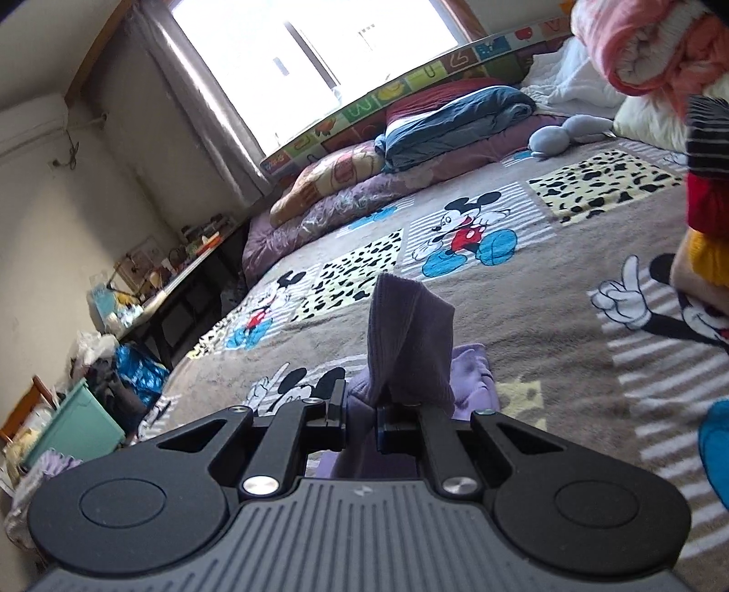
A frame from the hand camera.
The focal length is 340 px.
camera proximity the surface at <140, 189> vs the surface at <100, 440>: The surface at <100, 440>.
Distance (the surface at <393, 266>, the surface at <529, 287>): 336 millimeters.
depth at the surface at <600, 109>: 690 millimeters.
